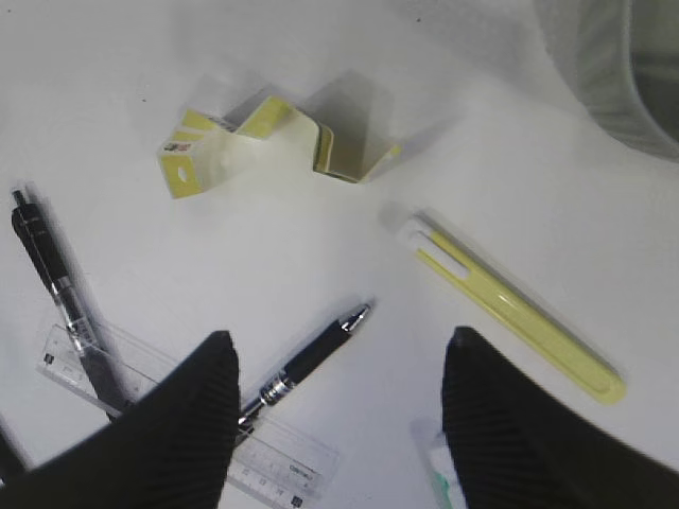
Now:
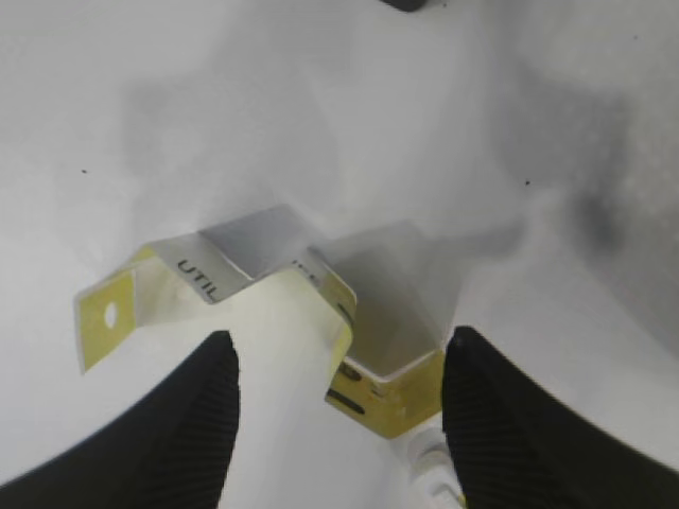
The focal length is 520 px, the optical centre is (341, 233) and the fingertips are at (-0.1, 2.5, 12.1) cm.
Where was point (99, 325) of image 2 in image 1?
[175, 173]
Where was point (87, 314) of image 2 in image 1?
[167, 167]
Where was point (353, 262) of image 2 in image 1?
[325, 107]
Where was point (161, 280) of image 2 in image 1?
[209, 156]
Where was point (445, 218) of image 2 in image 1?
[371, 61]
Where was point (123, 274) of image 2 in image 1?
[183, 151]
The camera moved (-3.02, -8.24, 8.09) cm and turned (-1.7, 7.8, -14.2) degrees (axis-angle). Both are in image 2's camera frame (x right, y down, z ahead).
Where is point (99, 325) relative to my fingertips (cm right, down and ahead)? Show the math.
Same point in image 1: (175, 173)
Lens distortion: small
With the camera's turn undone = (175, 173) rotated by (1.7, -7.8, 14.2) degrees = (116, 104)
Parallax in y = 104 - 325 = -221 px
Pixels from centre = 104 - 233 = -129 px
Depth = (focal length × move down - pixels from centre × move ahead) / parallax = (520 × (-8.24) - (-129) × 8.09) / (-221) = (-4284.8 - (-1043.61)) / (-221) = -3241.19 / (-221) = 14.7 cm
Right of the camera = (x - centre x) × depth / focal length = (99 - 341) × 14.7 / 520 = -6.8 cm
Down from the camera = (y - centre y) × depth / focal length = (325 - 233) × 14.7 / 520 = 2.6 cm
From the fingertips = (right, down, depth) - fingertips = (-6.8, 2.6, 14.7) - (-0.1, 2.5, 12.1) = (-6.7, 0.1, 2.6) cm
Would closing now pinch that exact spot? no
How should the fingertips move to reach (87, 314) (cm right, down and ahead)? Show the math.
Same point in image 1: (167, 167)
Lens distortion: small
With the camera's turn undone = (167, 167) rotated by (1.7, -7.8, 14.2) degrees = (109, 95)
Parallax in y = 95 - 314 = -219 px
Pixels from centre = 95 - 233 = -138 px
Depth = (focal length × move down - pixels from centre × move ahead) / parallax = (520 × (-8.24) - (-138) × 8.09) / (-219) = (-4284.8 - (-1116.42)) / (-219) = -3168.38 / (-219) = 14.5 cm
Right of the camera = (x - centre x) × depth / focal length = (87 - 341) × 14.5 / 520 = -7.1 cm
Down from the camera = (y - centre y) × depth / focal length = (314 - 233) × 14.5 / 520 = 2.3 cm
From the fingertips = (right, down, depth) - fingertips = (-7.1, 2.3, 14.5) - (-0.1, 2.5, 12.1) = (-7.0, -0.2, 2.4) cm
Would closing now pinch that exact spot? no
